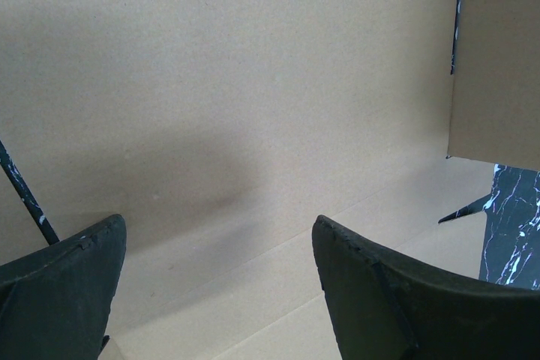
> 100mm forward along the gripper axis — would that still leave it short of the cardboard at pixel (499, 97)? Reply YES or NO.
NO
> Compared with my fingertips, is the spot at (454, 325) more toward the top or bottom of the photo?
bottom
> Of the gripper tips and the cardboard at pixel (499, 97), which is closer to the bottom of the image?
the gripper tips
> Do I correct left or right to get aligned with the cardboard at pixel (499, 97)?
right
